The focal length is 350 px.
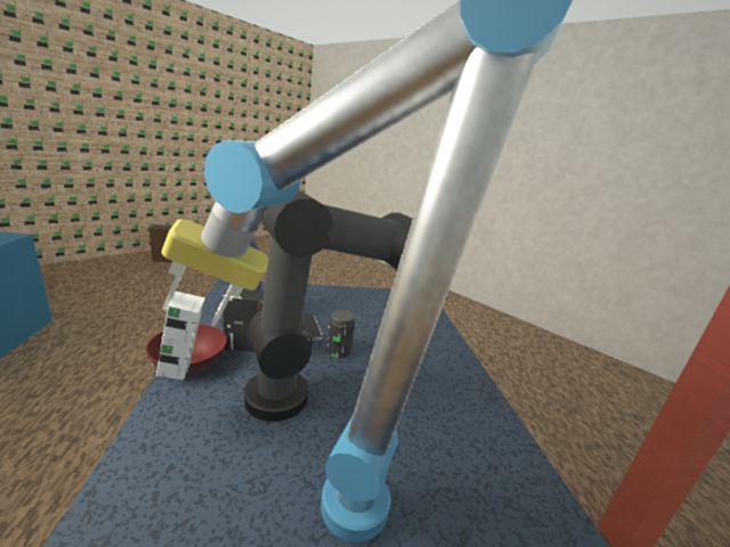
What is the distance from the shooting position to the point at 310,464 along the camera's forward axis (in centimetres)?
65.8

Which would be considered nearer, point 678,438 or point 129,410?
point 678,438

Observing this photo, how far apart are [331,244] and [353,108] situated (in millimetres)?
314

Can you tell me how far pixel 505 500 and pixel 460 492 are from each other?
0.083 m

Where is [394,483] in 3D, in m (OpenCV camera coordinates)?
(0.053, 0.384, 0.642)

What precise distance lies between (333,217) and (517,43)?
0.406 m

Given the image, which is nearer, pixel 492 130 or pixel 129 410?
pixel 492 130

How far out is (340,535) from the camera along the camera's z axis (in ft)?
1.769

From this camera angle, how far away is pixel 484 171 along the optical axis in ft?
1.130

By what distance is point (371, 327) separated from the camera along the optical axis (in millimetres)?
1152

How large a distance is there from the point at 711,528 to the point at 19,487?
120.13 inches

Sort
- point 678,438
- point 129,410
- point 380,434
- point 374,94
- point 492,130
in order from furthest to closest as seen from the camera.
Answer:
1. point 129,410
2. point 678,438
3. point 380,434
4. point 374,94
5. point 492,130

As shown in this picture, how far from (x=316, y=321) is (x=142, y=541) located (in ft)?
2.238

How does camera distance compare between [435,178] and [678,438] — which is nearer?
[435,178]

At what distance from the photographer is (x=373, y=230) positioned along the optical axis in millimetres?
653

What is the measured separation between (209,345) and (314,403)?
33.5 cm

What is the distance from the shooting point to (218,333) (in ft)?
3.021

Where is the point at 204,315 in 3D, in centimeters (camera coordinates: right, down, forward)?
(-50.1, 13.0, 110.0)

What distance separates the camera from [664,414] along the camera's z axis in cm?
132.3

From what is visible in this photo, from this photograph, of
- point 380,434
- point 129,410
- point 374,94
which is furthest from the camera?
point 129,410

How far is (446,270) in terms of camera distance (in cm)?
38.7

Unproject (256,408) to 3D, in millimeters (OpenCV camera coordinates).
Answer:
(-226, 280, 729)

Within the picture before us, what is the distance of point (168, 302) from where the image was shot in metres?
0.560
